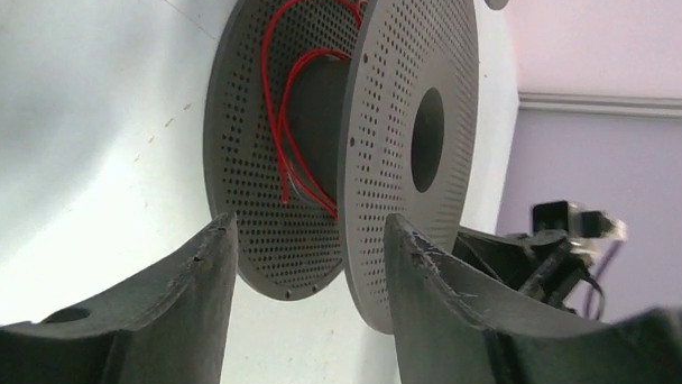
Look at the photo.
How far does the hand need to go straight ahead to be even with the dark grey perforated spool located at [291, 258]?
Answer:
4.9 centimeters
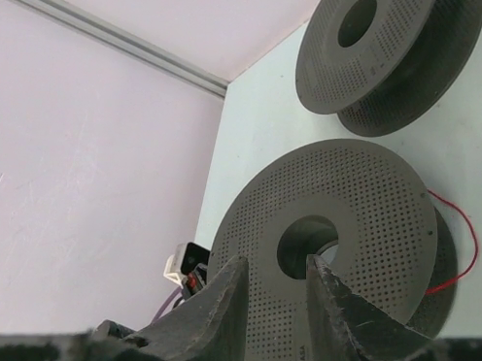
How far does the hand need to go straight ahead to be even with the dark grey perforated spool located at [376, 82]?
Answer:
24.2 centimeters
